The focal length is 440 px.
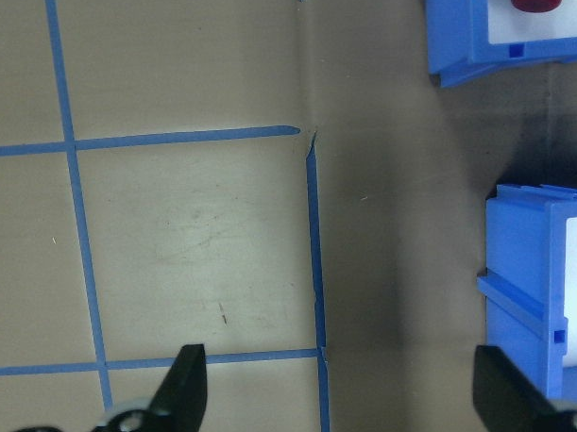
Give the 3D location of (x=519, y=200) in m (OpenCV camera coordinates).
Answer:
(0.208, -0.014, 0.390)

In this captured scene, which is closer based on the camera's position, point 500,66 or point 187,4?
point 500,66

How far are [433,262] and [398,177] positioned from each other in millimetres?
97

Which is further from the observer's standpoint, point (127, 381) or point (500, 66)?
point (127, 381)

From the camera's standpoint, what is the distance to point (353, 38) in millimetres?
421

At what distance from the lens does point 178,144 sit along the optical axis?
0.442 meters

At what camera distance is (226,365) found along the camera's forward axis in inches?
18.82

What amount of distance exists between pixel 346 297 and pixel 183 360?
0.347m

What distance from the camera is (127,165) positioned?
447 mm

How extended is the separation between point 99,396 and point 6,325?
127 millimetres

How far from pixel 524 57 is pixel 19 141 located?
1.524 feet

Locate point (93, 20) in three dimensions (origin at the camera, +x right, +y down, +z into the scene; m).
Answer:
(-0.189, -0.190, 0.426)

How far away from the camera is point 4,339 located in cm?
48.0

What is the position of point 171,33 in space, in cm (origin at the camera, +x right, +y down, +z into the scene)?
(-11.4, -17.8, 42.6)

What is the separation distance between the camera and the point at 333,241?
453mm

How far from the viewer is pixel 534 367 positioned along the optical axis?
0.373 meters

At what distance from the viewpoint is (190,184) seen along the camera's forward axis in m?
0.448

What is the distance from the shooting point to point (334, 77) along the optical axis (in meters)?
0.428

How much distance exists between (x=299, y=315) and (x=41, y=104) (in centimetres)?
34.0

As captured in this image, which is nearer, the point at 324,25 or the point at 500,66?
the point at 500,66

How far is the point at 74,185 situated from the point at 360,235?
0.979ft
